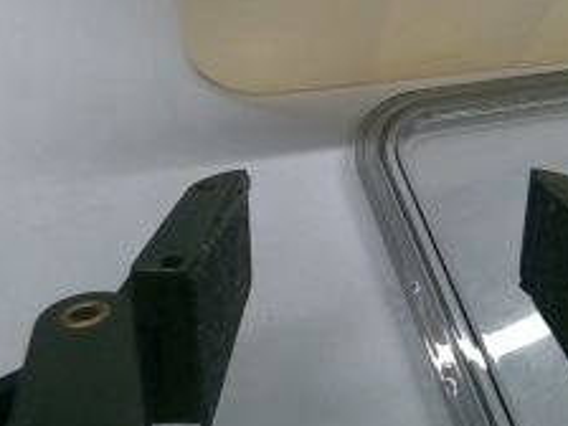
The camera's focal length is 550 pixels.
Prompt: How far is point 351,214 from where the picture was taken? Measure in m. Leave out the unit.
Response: 0.16

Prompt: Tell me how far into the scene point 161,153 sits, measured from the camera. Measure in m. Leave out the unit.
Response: 0.17

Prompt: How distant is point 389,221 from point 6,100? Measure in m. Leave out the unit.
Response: 0.12

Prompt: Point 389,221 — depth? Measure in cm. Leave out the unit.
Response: 16

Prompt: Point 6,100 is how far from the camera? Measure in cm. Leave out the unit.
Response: 18

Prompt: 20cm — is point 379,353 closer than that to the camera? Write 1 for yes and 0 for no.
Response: 1

